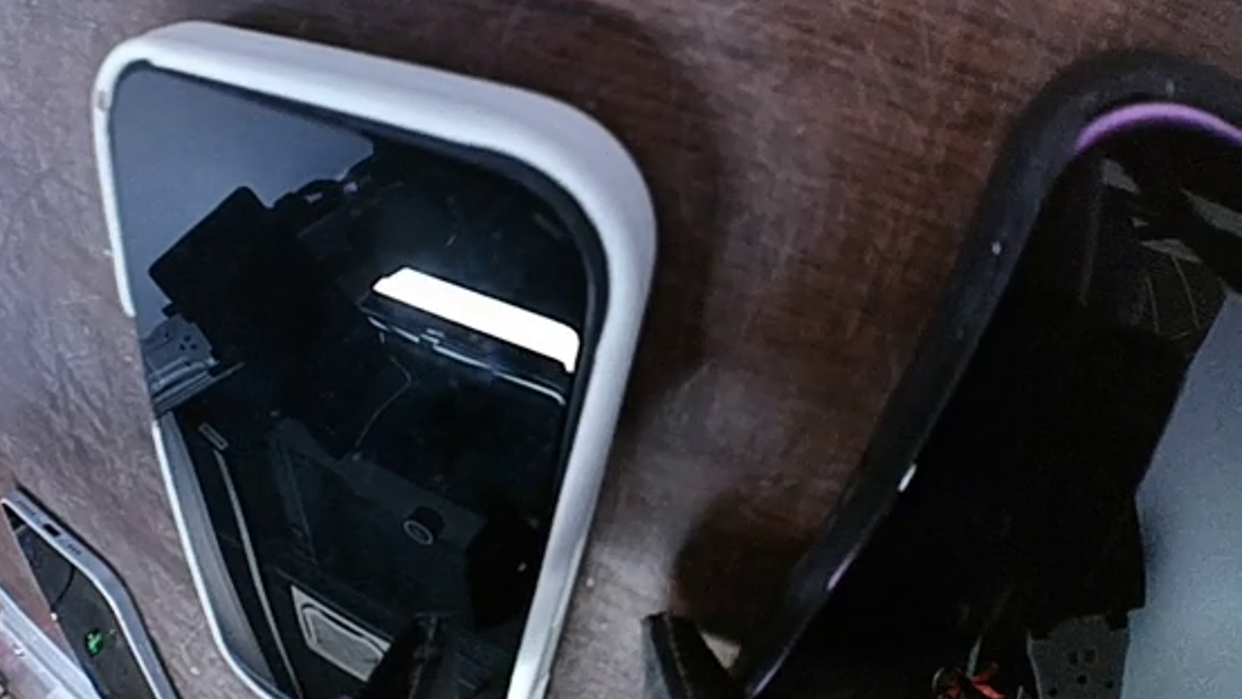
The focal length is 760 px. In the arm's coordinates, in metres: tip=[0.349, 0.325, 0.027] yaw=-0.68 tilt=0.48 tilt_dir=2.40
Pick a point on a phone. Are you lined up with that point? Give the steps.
Phone: at (90, 607)
Spot straight below the gripper: (549, 653)
Gap right in the picture: about -0.181 m
Gap up in the picture: about -0.107 m, after correcting for the viewing angle (in raw pixels, the point is above the landing spot)
Picture right, in the arm's axes = (cos(yaw), sin(yaw)) = (cos(-0.68), sin(-0.68)) = (0.778, -0.629)
Picture up, in the arm's axes = (-sin(yaw), cos(yaw)) = (0.629, 0.778)
Move = gap right * picture right + gap up * picture up = -0.181 * (0.778, -0.629) + (-0.107) * (0.629, 0.778) = (-0.208, 0.031) m
Goal = tip + move = (0.349, 0.325) + (-0.208, 0.031) = (0.141, 0.356) m
Distance to move = sqrt((-0.208)^2 + 0.031^2) = 0.210 m
Lined up (within 0.02 m)? 0.210 >= 0.02, so no
